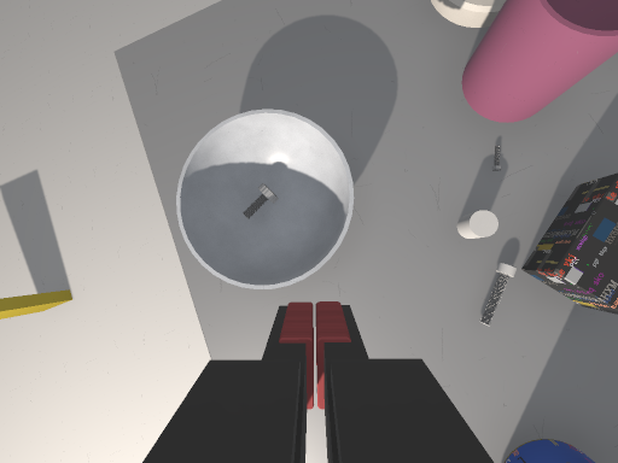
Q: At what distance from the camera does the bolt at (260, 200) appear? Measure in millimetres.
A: 260 millimetres.
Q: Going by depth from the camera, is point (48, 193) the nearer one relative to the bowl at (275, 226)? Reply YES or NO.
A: NO.
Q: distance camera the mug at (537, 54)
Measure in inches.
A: 7.1 inches.
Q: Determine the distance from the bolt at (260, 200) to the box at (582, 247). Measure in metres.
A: 0.235 metres.
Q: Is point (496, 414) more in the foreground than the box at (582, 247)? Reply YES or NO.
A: NO.
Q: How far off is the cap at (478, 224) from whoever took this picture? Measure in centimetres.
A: 22.7 centimetres.
